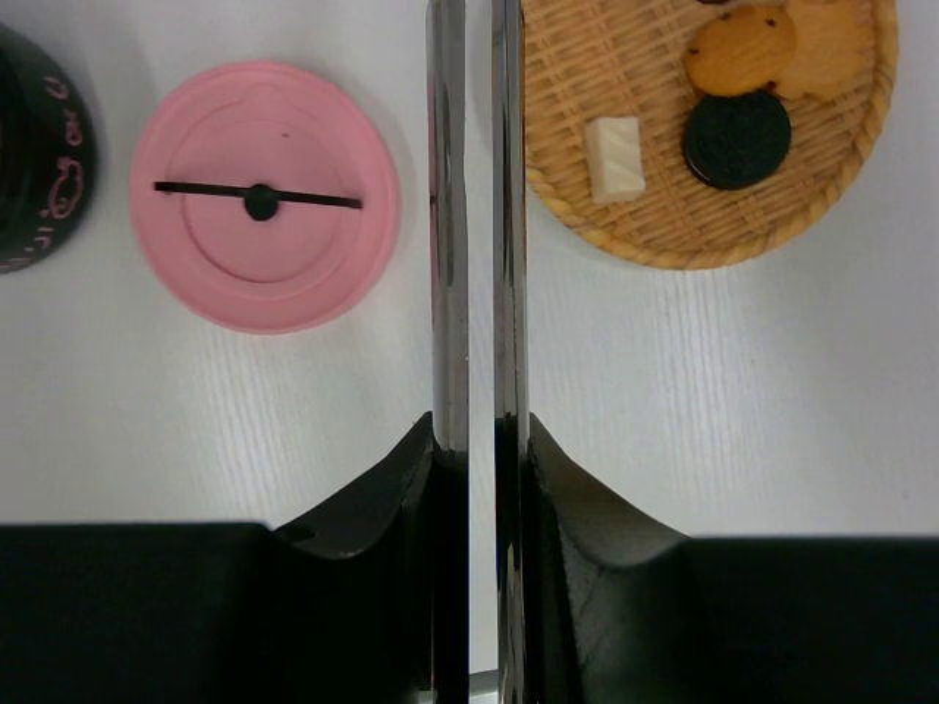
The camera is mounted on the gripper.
The true width of the food at (614,147) is 22 mm.
Looking through the camera, the food at (614,147) is about 250 mm away.
The length of the food at (614,147) is about 36 mm.
The distance between the lens and the woven plate is 259 mm.
The 3D distance between the food at (614,147) and the woven plate at (602,57) comes to 46 mm.
